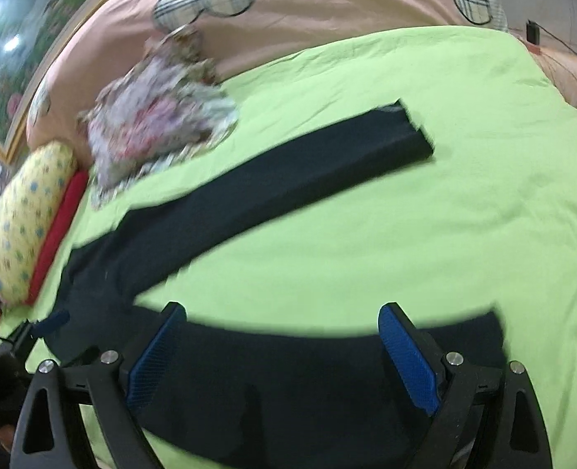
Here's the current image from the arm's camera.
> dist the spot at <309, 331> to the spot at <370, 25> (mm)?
519 mm
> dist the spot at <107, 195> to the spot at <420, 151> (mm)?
593 mm
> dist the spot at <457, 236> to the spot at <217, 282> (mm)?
223 mm
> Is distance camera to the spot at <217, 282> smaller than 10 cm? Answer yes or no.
no
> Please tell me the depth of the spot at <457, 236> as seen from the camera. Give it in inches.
7.0 in
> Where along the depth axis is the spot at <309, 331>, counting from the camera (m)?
0.186 m
